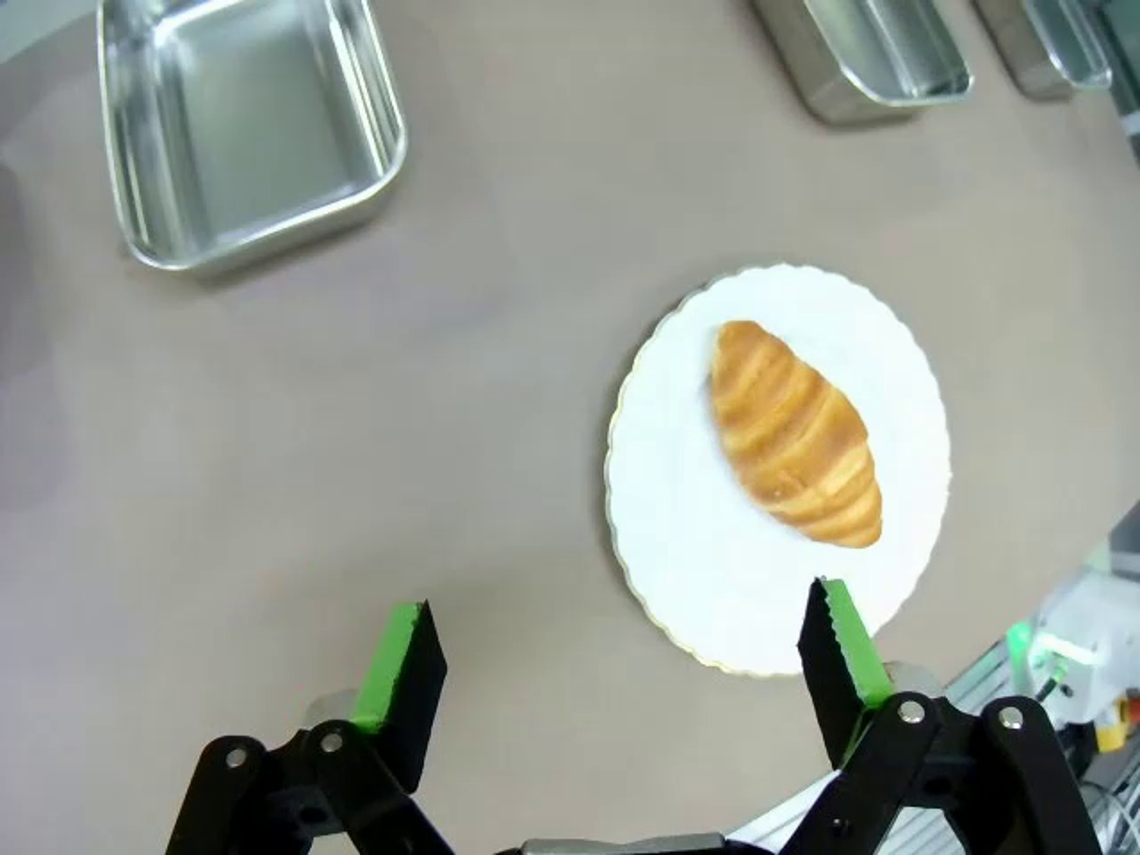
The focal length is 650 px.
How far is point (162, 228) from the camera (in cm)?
26.1
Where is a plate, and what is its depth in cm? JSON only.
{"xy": [686, 533], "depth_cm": 31.8}
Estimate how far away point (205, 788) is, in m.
0.080
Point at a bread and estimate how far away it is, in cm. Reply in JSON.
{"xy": [793, 435], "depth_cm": 29.8}
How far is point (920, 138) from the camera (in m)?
0.372
